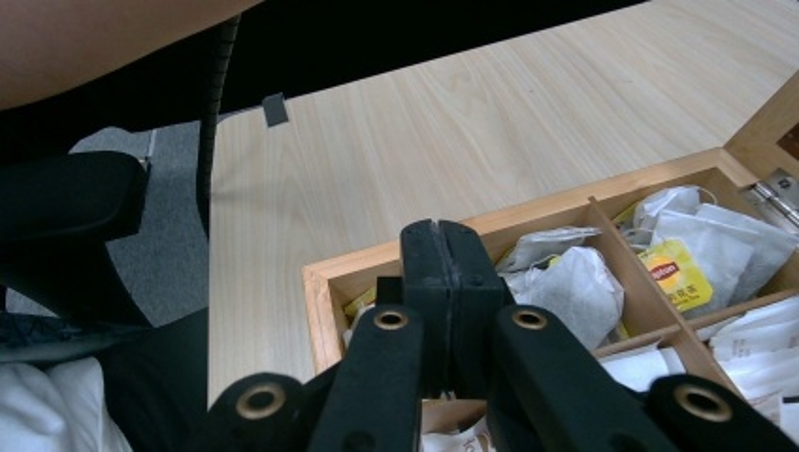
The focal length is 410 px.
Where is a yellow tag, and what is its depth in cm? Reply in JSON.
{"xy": [673, 268], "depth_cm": 19.0}
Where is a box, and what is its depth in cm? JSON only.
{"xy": [756, 161], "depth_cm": 20.2}
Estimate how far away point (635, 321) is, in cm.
18.8
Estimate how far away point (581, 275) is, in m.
0.19
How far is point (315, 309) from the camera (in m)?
0.19
